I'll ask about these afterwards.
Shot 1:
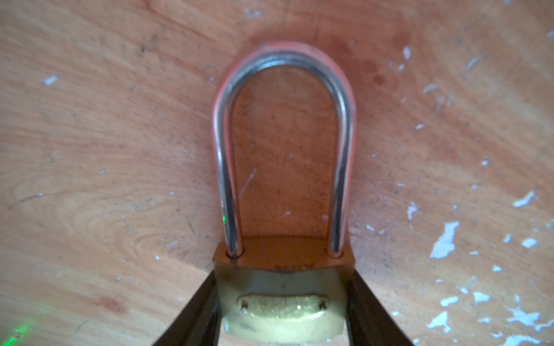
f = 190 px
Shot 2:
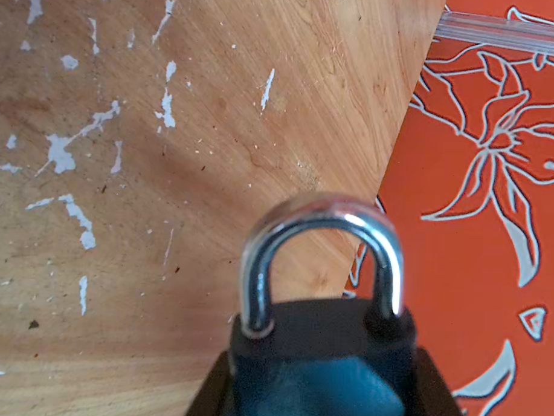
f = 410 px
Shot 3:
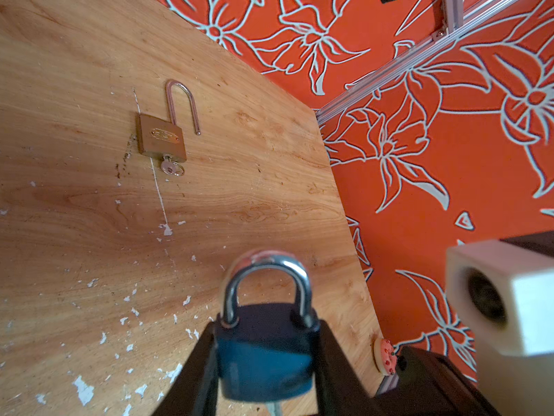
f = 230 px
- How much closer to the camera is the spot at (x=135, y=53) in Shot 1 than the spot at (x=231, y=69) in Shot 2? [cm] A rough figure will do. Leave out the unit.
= 18
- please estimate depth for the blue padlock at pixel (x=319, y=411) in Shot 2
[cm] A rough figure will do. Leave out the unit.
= 9
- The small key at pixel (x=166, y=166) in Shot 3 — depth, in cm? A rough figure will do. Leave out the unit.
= 28
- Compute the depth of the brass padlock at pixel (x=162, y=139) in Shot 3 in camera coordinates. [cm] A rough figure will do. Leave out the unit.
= 28
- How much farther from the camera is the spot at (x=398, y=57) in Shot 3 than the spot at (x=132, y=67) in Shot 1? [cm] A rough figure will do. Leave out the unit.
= 61
